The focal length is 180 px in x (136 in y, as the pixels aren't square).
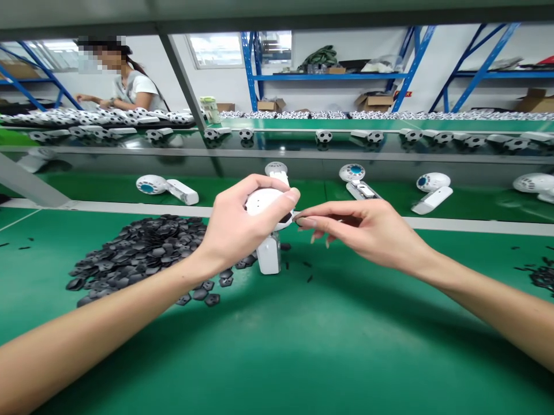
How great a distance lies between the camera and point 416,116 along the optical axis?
1.93m

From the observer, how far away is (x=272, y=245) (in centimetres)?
22.4

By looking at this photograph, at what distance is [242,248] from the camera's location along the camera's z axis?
0.16m

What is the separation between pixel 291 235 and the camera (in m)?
0.33

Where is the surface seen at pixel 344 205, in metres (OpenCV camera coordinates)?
(0.068, -0.002, 0.175)

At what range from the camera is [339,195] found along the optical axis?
520 millimetres

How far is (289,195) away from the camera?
174 millimetres

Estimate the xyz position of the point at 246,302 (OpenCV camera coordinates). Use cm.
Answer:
(-4.1, 17.2, 25.2)

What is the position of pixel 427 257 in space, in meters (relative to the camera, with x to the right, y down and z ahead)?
(0.128, 0.056, 0.147)

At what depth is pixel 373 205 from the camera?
0.16m

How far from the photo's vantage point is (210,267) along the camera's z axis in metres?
0.17

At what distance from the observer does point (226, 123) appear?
13.193 ft
